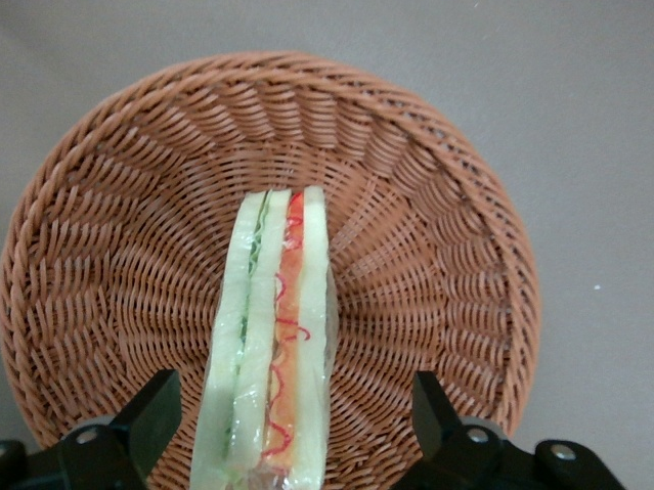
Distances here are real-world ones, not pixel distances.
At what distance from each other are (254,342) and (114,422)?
2.40 inches

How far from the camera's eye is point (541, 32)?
23.8cm

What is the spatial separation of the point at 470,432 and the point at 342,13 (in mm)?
233

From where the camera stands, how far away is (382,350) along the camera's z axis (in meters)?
0.254

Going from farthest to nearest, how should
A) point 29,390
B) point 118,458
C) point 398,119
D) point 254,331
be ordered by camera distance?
point 29,390, point 398,119, point 254,331, point 118,458

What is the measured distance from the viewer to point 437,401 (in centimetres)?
12.2

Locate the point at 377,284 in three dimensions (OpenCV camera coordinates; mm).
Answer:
(31, 25, 247)

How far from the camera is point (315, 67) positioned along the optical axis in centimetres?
19.1

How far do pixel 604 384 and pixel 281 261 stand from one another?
9.63 inches

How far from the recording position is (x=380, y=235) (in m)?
0.243

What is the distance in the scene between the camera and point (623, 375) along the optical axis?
0.881 feet

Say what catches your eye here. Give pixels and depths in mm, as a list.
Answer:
- basket [429, 235]: 246 mm
- sandwich [272, 337]: 166 mm

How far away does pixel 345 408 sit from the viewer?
0.858 feet

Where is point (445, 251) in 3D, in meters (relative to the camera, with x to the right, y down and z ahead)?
(0.072, 0.004, 0.240)

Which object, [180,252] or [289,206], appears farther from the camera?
[180,252]

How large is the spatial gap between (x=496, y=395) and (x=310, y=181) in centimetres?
16.1

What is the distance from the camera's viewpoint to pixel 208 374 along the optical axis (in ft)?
0.532
